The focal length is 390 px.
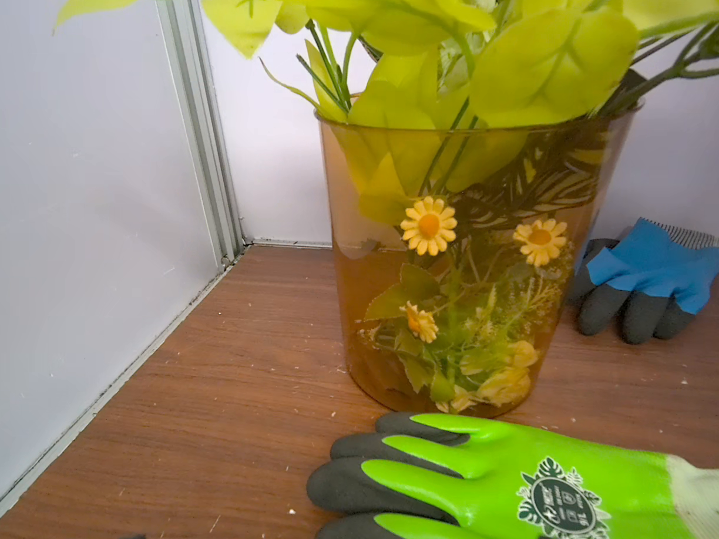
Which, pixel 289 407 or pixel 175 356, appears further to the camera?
pixel 175 356

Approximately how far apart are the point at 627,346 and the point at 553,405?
96 millimetres

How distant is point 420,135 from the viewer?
17.9 centimetres

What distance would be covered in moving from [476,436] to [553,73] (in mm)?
178

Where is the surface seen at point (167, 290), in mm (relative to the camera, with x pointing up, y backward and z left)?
(-24, -424, 214)

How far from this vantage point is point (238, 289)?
0.416 m

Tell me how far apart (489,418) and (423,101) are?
0.612 ft

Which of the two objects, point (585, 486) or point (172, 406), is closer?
point (585, 486)

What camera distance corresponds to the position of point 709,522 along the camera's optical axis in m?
0.187

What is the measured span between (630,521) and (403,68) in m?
0.221

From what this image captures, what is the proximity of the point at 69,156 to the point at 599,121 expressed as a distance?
1.186 feet

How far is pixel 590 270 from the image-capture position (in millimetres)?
358

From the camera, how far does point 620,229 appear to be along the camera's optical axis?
453 millimetres

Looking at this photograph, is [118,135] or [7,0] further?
[118,135]

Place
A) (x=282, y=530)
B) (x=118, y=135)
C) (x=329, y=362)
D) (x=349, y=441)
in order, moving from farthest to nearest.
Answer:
1. (x=118, y=135)
2. (x=329, y=362)
3. (x=349, y=441)
4. (x=282, y=530)

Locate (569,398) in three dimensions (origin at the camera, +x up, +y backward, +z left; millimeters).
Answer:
(-84, -274, -142)

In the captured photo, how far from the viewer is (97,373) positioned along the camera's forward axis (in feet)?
1.083

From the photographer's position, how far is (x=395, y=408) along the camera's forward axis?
26.4cm

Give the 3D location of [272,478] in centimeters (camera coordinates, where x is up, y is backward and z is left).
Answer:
(-11.8, -22.3, 5.2)

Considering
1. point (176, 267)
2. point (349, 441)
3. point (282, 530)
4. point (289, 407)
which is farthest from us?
point (176, 267)

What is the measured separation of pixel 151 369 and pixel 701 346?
1.432 ft

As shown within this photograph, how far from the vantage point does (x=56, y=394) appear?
290 mm

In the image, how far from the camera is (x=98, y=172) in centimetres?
34.2
